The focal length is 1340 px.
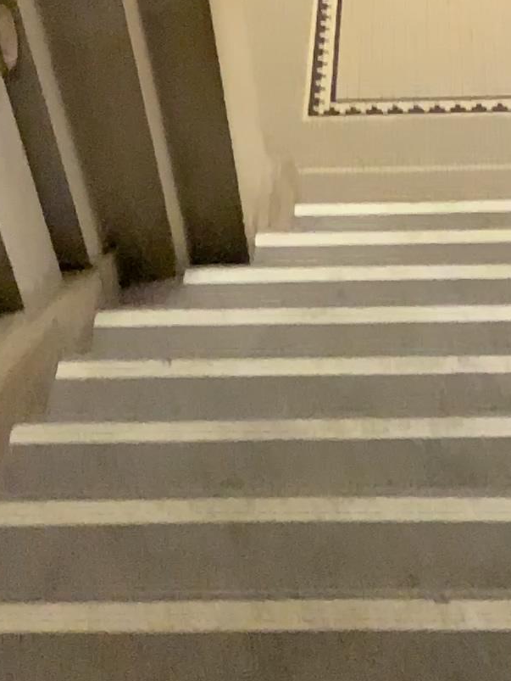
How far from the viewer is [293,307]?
353 centimetres

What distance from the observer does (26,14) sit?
10.0 feet

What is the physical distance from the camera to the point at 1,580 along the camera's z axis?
7.49ft

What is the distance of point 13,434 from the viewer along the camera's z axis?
9.37 ft

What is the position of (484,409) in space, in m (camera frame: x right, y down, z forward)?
(0.49, 0.15, 2.88)

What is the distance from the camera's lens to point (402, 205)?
4411mm

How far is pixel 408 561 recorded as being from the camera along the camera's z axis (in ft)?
7.50

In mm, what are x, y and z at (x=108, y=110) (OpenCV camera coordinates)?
(-366, -579, 3398)

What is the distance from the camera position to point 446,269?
3.79 metres

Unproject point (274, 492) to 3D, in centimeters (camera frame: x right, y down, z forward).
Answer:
(4, 29, 257)

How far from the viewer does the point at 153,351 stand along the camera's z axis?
3.27m

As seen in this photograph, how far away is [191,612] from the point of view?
2.17 meters
